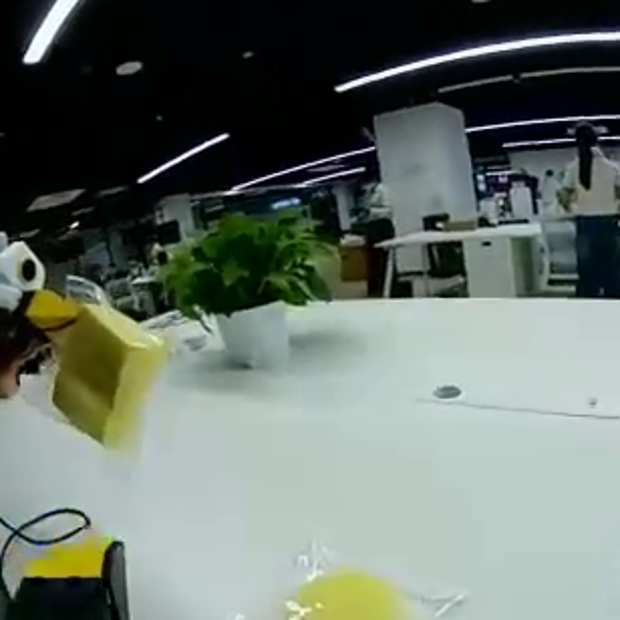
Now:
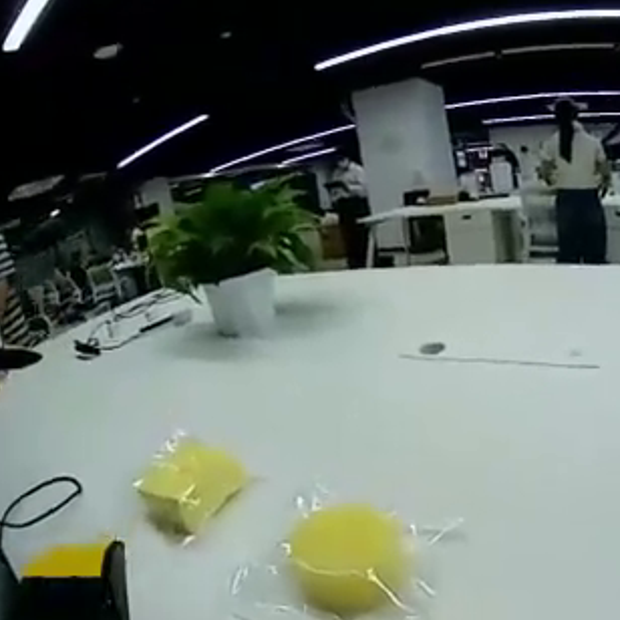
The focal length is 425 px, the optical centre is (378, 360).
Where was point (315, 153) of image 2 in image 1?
[337, 174]
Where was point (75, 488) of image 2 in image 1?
[82, 521]
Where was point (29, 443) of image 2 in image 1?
[36, 469]
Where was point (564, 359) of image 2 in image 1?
[582, 408]
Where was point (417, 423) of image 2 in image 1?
[428, 477]
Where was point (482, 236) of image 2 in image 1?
[501, 263]
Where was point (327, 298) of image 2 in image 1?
[342, 332]
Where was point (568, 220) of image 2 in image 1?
[588, 248]
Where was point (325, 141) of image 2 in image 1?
[346, 163]
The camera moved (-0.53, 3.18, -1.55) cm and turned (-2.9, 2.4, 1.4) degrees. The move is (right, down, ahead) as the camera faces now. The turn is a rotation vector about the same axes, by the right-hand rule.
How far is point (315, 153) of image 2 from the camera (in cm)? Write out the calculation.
Match in image 1: (337, 174)
Lens distortion: too large to triangulate
Depth by eye: about 551.1 cm
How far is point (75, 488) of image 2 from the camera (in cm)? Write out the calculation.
Match in image 1: (82, 521)
Lens distortion: too large to triangulate
Depth by eye: about 41.8 cm
